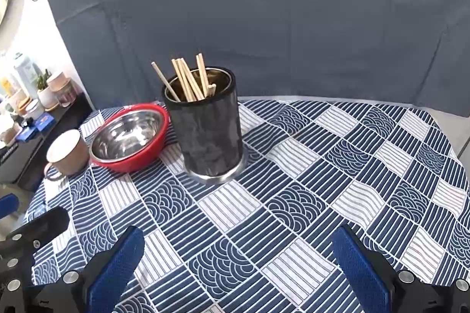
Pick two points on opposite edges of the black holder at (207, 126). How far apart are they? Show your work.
Actual size ≈ 9.4 cm
Edge pixels: (176, 136), (239, 117)
Apparent size = √((239 − 176)² + (136 − 117)²) = 66 px
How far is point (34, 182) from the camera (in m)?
0.421
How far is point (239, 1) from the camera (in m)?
0.371
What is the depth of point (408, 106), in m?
0.475
